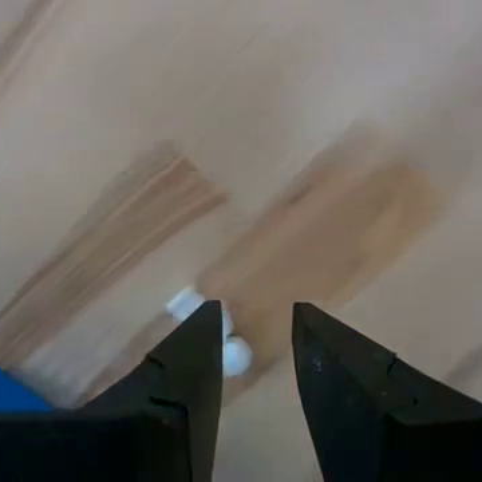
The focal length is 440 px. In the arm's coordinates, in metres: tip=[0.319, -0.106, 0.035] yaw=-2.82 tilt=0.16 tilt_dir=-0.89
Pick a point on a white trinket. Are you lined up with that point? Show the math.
White trinket: pixel (237, 356)
Going straight down, the gripper lands at: (256, 276)
Offset right in the picture ≈ -0.006 m
Offset up in the picture ≈ -0.028 m
Picture right, in the arm's axes = (cos(yaw), sin(yaw)) = (cos(-2.82), sin(-2.82)) = (-0.949, -0.316)
Picture up, in the arm's axes = (-sin(yaw), cos(yaw)) = (0.316, -0.949)
Move = offset right · picture right + offset up · picture up = -0.006 · (-0.949, -0.316) + (-0.028) · (0.316, -0.949) = (-0.003, 0.028) m
Goal = tip + move = (0.319, -0.106) + (-0.003, 0.028) = (0.316, -0.078) m
Length of the move = √((-0.003)² + 0.028²) = 0.028 m
Lined up (within 0.02 m)? 0.028 ≥ 0.02, so no
